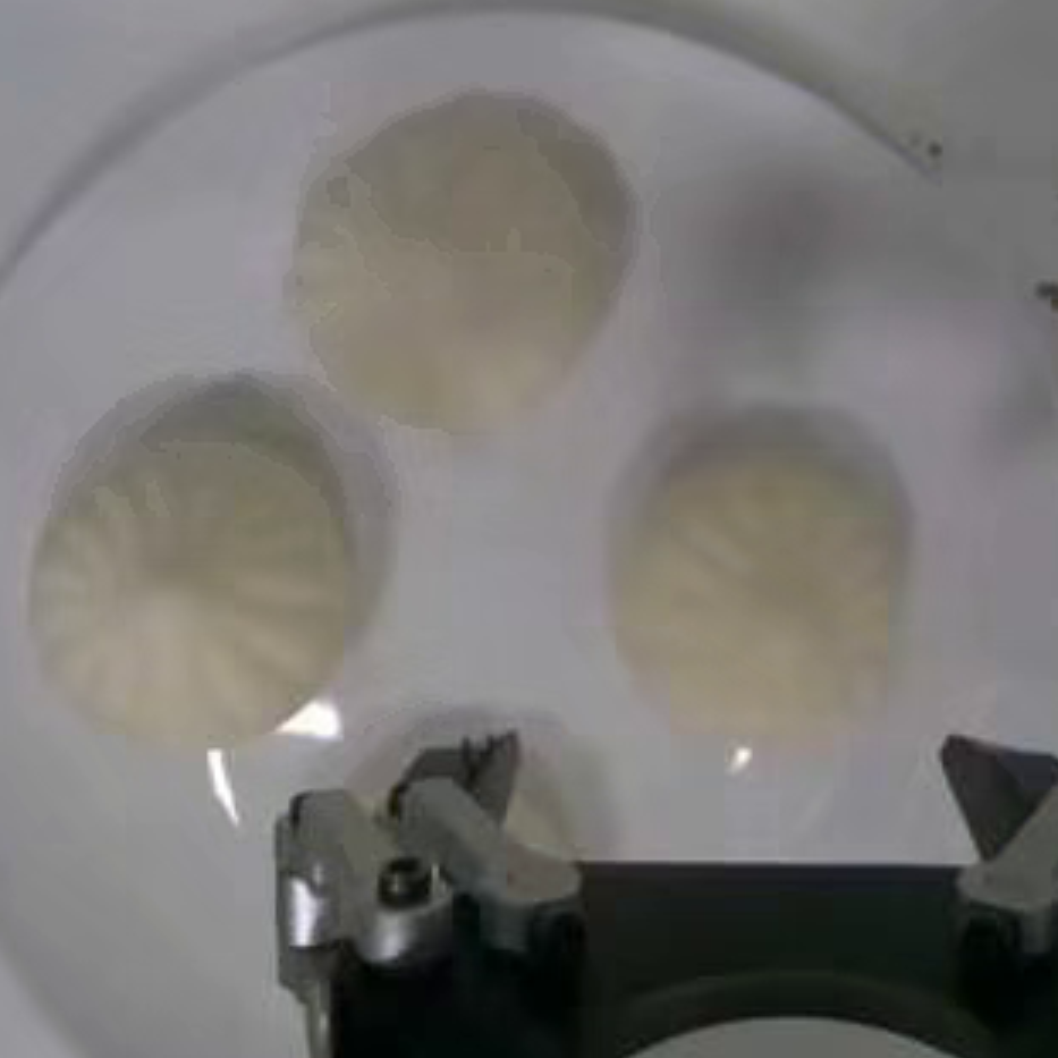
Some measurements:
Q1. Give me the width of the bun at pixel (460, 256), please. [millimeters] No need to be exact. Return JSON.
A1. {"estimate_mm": 94}

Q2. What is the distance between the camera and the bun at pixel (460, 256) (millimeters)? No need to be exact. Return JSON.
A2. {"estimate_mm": 300}

